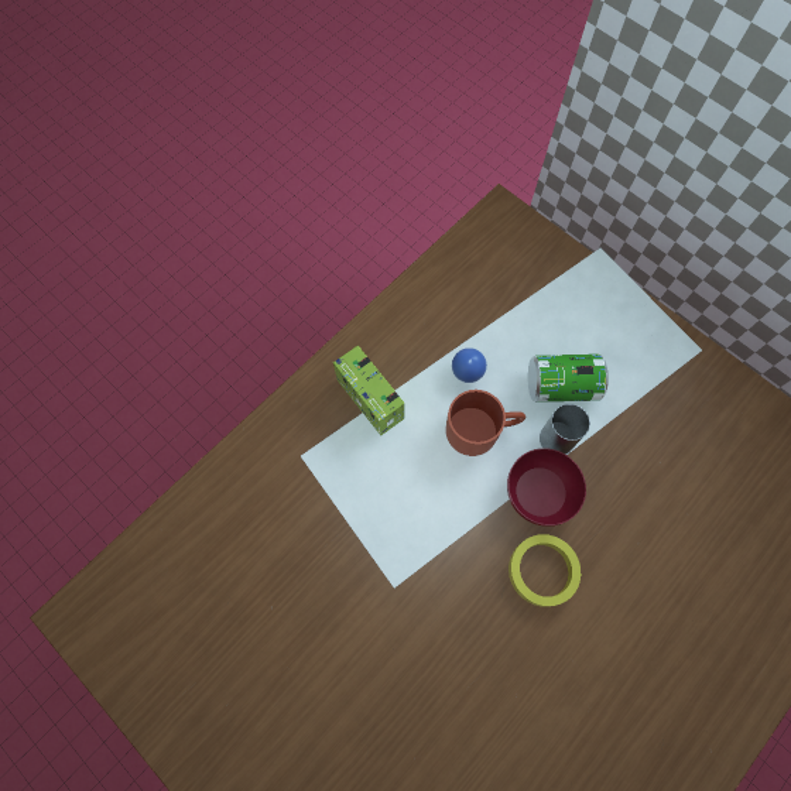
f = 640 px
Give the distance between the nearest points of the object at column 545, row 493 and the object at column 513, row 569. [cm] about 1.2 centimeters
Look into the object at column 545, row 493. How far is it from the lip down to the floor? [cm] about 4.3 centimeters
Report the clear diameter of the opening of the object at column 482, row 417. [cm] about 7.9 centimeters
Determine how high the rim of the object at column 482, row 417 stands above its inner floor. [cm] about 7.2 centimeters
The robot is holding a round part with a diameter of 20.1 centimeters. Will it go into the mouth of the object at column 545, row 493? no
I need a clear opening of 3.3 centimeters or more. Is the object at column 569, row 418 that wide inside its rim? yes
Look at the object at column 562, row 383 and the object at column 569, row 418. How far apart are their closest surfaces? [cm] about 2.4 centimeters
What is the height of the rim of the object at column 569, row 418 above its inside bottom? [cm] about 8.3 centimeters
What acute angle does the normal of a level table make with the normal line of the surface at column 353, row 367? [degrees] about 0 deg
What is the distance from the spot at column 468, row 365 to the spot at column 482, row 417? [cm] about 9.0 centimeters
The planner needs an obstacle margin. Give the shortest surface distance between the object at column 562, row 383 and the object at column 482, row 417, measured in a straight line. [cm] about 3.4 centimeters
